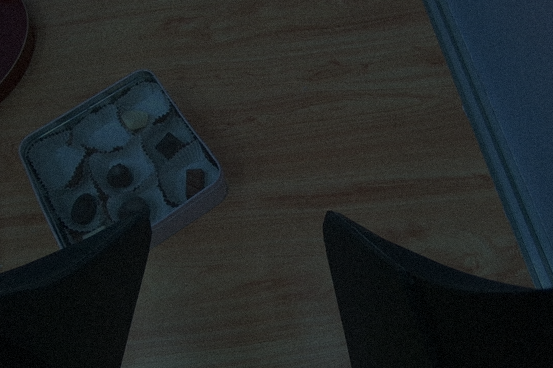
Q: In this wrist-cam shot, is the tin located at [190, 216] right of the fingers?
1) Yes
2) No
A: 2
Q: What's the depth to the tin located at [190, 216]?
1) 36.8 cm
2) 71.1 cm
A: 1
